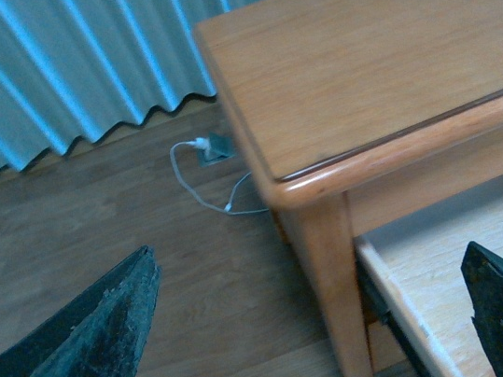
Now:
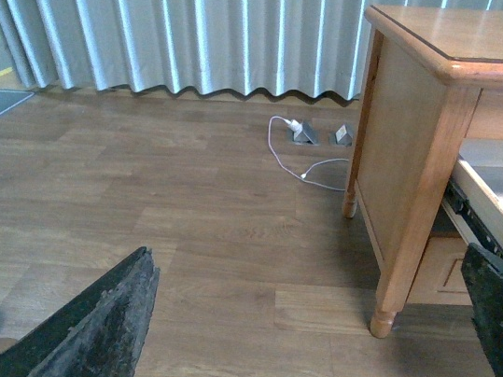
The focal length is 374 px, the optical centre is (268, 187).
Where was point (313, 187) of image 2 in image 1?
[242, 217]
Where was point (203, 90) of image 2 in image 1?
[93, 137]
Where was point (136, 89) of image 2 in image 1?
[19, 167]
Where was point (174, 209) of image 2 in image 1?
hidden
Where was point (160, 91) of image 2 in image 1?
[49, 156]
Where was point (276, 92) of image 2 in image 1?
[171, 107]
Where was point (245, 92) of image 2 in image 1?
[138, 121]
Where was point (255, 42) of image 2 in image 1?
[122, 66]
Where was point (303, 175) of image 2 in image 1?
[228, 206]
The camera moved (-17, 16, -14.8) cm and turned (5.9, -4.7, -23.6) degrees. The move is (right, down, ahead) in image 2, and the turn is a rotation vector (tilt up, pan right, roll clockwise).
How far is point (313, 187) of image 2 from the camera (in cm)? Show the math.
Match in image 1: (242, 217)
Lens distortion: small
Without the rotation = (242, 217) rotated by (-5.9, 4.7, 23.6) degrees = (254, 248)
Shift in y = 248 - 187 = 61 px
Pixels from centre = 248 - 187 = 61 px
Depth = (focal length · move down - pixels from centre · move ahead) / shift = (374 · 16 - 61 · (-14.8)) / 61 = (5984 - (-902.8)) / 61 = 6886.8 / 61 = 112.9 cm
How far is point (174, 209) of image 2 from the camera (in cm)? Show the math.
Match in image 1: hidden, so can't triangulate
Depth ≈ 101.0 cm
